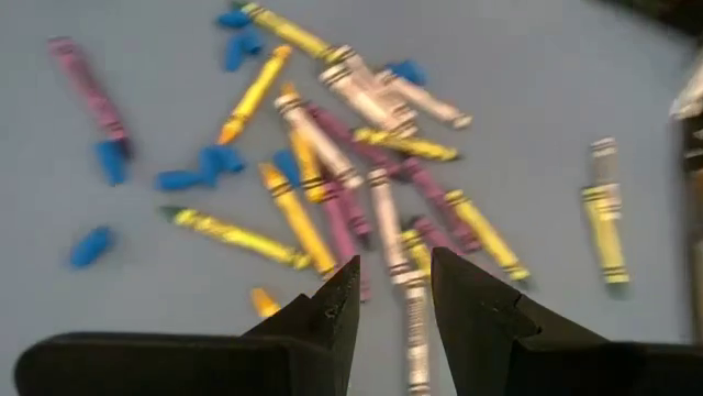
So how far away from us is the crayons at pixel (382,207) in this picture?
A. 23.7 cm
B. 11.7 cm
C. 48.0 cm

A. 23.7 cm

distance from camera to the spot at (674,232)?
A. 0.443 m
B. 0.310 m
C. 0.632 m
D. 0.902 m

B. 0.310 m

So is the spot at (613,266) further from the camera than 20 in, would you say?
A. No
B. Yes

A. No

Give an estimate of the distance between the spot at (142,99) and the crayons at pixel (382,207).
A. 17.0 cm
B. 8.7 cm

A. 17.0 cm

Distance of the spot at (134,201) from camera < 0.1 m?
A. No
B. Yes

A. No

